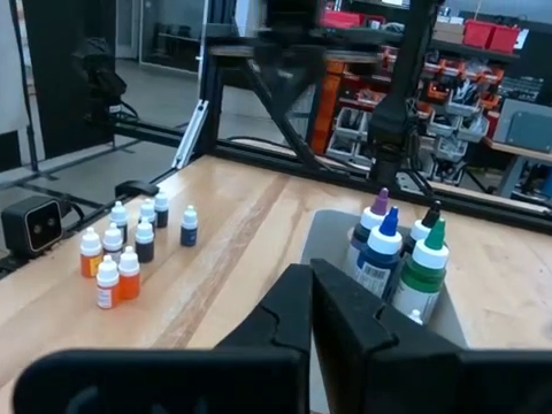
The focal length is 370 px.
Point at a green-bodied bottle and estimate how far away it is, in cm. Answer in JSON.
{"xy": [423, 271], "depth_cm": 31.1}
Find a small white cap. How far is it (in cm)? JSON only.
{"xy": [106, 277], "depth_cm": 31.4}
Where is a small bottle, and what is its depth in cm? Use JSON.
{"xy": [91, 248], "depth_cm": 34.7}
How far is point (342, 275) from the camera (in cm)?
9.2
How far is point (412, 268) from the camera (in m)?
0.317
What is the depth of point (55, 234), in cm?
38.5
